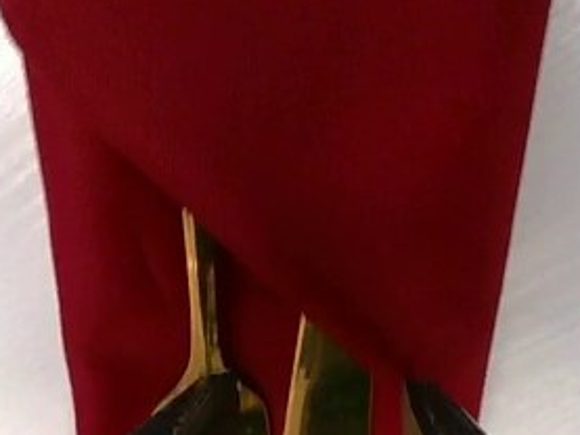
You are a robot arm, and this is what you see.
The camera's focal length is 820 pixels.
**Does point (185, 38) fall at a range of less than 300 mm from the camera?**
Yes

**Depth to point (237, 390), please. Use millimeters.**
The depth is 162 mm.

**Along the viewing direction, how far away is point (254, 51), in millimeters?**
The depth is 135 mm.

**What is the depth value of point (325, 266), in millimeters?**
Roughly 150 mm from the viewpoint.

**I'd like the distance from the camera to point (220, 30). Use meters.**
Somewhere near 0.134 m.

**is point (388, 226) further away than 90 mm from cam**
Yes

